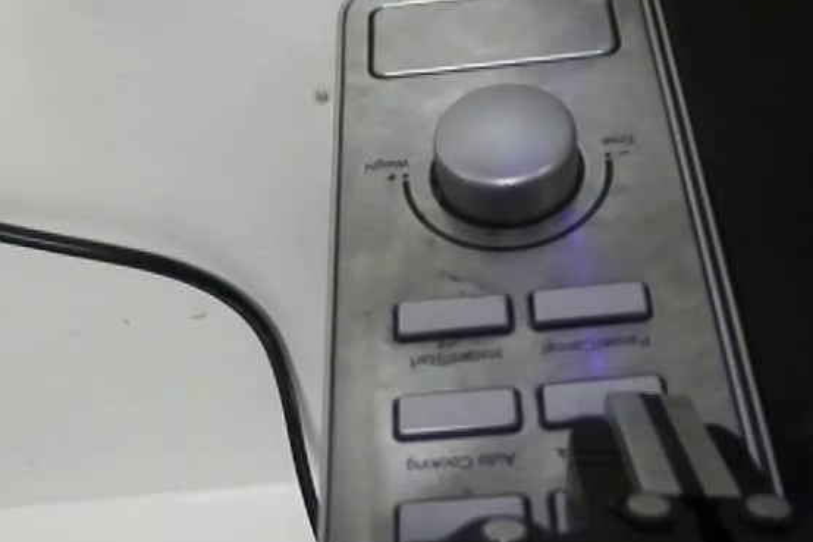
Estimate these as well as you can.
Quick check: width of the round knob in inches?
1.2
